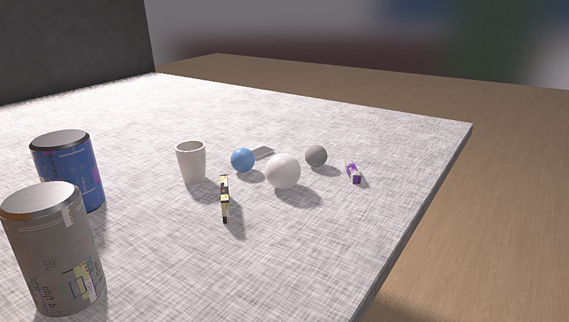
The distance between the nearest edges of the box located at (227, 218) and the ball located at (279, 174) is 6.0 cm.
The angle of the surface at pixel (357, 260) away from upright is 90 degrees.
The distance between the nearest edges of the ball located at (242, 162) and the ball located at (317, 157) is 8.8 cm.
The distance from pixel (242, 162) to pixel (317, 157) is 12.9 cm.
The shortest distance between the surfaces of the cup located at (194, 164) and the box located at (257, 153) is 9.8 cm.
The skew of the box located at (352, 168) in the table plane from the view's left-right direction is 85 degrees.
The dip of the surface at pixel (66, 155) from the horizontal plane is 90 degrees.
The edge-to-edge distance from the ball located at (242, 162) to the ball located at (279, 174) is 4.3 cm.
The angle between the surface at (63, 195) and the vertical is 90 degrees.
